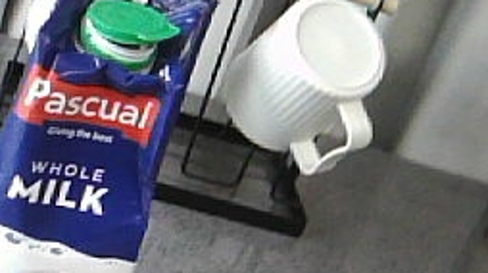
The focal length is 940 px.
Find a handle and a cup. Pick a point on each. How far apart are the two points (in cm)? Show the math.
Handle: at (358, 131), depth ≈ 60.0 cm
Cup: at (298, 83), depth ≈ 59.2 cm
Gap across the image ≈ 4.9 cm
Depth gap = 60.0 − 59.2 = 0.8 cm
Straight-line distance = √(gap across the image² + depth gap²) = √(4.9² + 0.8²) = 5.0 cm
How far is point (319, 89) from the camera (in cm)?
58.8
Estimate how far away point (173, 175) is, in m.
0.662
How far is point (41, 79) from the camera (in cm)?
33.5
